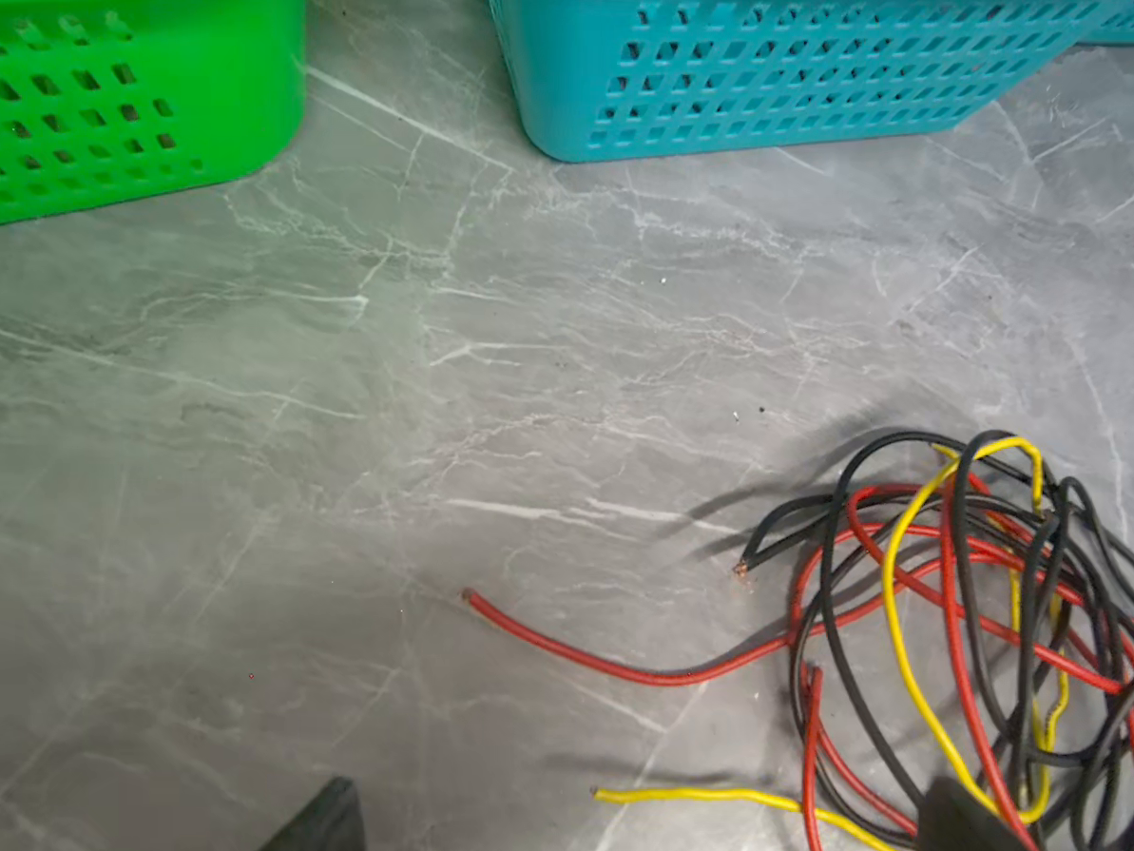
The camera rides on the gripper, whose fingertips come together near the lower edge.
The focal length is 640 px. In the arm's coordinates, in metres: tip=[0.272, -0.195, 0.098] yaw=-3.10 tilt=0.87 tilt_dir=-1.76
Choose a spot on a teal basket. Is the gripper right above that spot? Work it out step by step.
Teal basket: pixel (701, 22)
Where the gripper would land: (568, 772)
Error right in the image ≈ 0.018 m
Error up in the image ≈ 0.171 m
Image right, in the arm's axes = (cos(yaw), sin(yaw)) = (cos(-3.10), sin(-3.10)) = (-0.999, -0.042)
Image up, in the arm's axes = (-sin(yaw), cos(yaw)) = (0.042, -0.999)
Move = error right × image right + error up × image up = 0.018 × (-0.999, -0.042) + 0.171 × (0.042, -0.999) = (-0.011, -0.172) m
Goal = tip + move = (0.272, -0.195) + (-0.011, -0.172) = (0.261, -0.367) m
Distance to move = √((-0.011)² + (-0.172)²) = 0.172 m
Lined up (within 0.02 m)? 0.172 ≥ 0.02, so no
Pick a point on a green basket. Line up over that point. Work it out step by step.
Green basket: pixel (16, 53)
Where the gripper would land: (568, 772)
Error right in the image ≈ -0.124 m
Error up in the image ≈ 0.128 m
Image right, in the arm's axes = (cos(yaw), sin(yaw)) = (cos(-3.10), sin(-3.10)) = (-0.999, -0.042)
Image up, in the arm's axes = (-sin(yaw), cos(yaw)) = (0.042, -0.999)
Move = error right × image right + error up × image up = -0.124 × (-0.999, -0.042) + 0.128 × (0.042, -0.999) = (0.129, -0.123) m
Goal = tip + move = (0.272, -0.195) + (0.129, -0.123) = (0.401, -0.318) m
Distance to move = √(0.129² + (-0.123)²) = 0.178 m
Lined up before the move (within 0.02 m)? 0.178 ≥ 0.02, so no
